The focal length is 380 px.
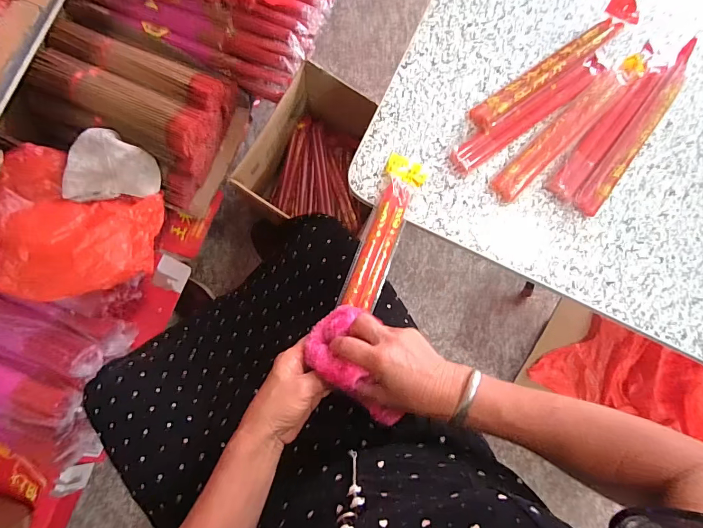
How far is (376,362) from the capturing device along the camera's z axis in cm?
36.4

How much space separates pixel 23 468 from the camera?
92.8 centimetres

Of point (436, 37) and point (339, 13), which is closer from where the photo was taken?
point (436, 37)

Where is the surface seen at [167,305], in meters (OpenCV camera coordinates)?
(-0.451, 0.100, 0.928)

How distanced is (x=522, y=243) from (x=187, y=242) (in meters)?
0.773

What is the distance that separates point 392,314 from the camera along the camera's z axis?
51.9cm

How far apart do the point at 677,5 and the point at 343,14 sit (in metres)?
0.914

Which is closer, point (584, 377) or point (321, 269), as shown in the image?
point (321, 269)

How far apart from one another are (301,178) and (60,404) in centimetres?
73.4

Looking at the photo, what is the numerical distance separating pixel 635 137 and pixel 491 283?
2.198 ft

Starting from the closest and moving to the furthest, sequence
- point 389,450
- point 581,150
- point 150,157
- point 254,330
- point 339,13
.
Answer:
point 389,450
point 581,150
point 254,330
point 150,157
point 339,13

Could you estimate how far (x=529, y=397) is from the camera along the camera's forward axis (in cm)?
35.4

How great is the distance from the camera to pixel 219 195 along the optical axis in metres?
0.963

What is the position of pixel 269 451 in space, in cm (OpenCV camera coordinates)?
(-8.0, 18.4, 37.3)

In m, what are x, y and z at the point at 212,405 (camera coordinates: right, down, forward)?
(-0.204, 0.208, 0.559)

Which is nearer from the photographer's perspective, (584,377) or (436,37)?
(436,37)

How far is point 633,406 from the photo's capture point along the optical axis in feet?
2.506

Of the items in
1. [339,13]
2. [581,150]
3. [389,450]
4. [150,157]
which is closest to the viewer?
[389,450]

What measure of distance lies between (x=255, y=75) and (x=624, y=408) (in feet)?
3.543

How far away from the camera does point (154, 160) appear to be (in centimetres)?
80.4

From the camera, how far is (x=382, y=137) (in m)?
0.517

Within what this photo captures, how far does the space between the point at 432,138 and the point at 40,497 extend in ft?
3.935

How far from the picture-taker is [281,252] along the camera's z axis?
686mm
